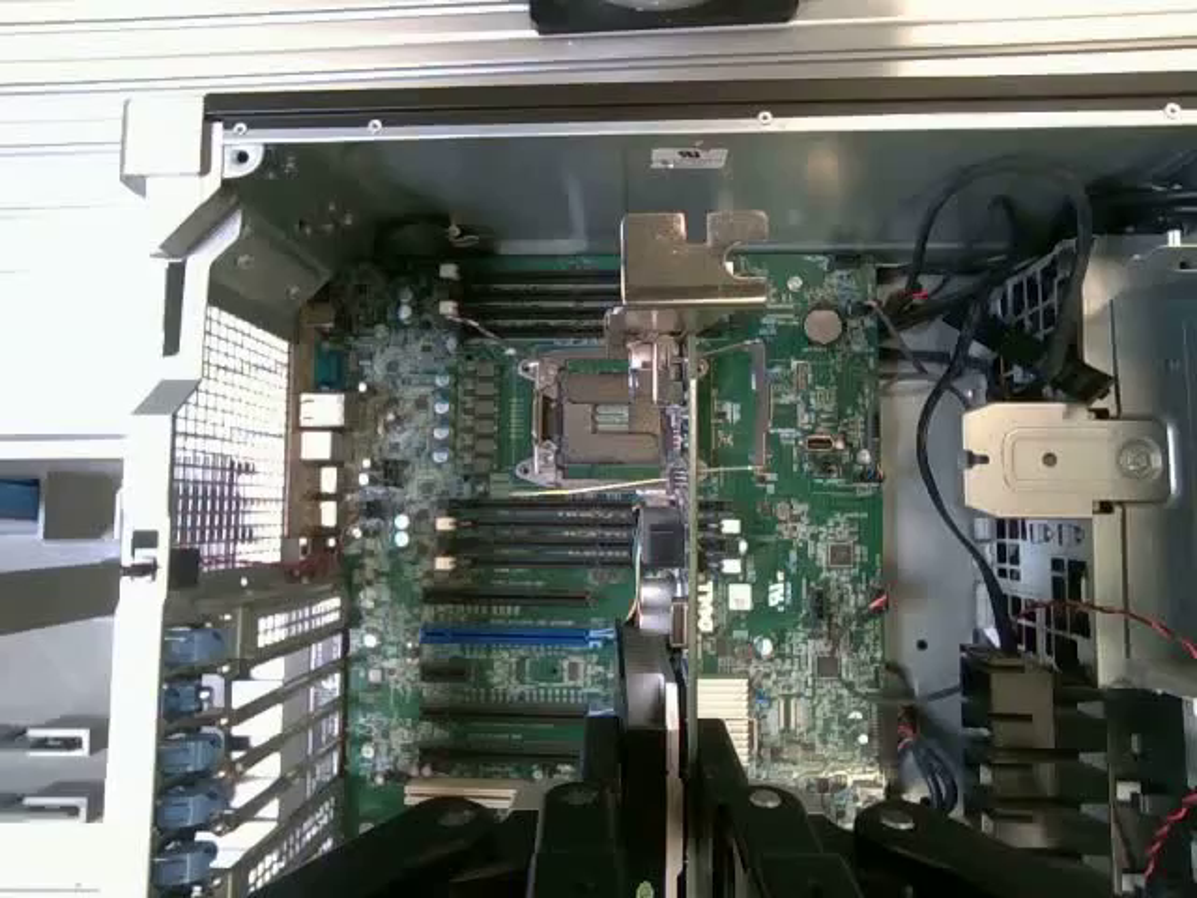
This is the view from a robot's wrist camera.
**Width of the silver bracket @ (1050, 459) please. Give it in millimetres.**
About 46mm across.

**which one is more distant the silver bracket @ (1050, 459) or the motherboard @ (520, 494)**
The motherboard, I'd say.

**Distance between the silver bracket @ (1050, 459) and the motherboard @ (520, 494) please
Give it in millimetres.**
They're about 246mm apart.

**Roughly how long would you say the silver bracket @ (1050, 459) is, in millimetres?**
Best guess, 78mm.

